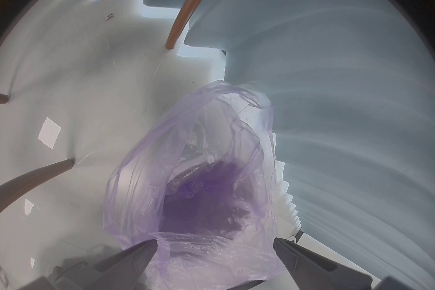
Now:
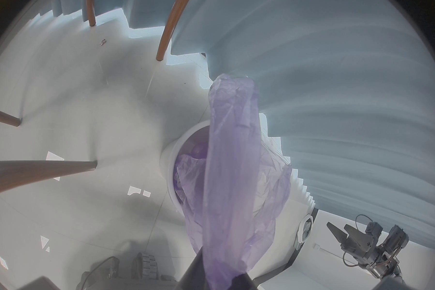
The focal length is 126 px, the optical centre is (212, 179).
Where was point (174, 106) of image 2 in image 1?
[174, 108]
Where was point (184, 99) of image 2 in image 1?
[188, 101]
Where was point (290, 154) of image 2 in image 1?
[289, 180]
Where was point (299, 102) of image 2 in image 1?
[319, 138]
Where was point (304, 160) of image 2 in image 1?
[302, 190]
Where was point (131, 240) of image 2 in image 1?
[105, 245]
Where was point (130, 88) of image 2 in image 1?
[126, 77]
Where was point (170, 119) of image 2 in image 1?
[167, 122]
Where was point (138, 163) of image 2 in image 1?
[120, 168]
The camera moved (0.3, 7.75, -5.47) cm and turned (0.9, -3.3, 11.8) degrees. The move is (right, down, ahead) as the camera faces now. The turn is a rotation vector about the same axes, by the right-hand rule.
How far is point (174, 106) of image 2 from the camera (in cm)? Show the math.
Same point in image 1: (174, 108)
Lens distortion: too large to triangulate
Depth by eye ~ 38.6 cm
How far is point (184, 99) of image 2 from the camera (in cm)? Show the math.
Same point in image 1: (188, 101)
Lens distortion: too large to triangulate
Depth by eye ~ 39.6 cm
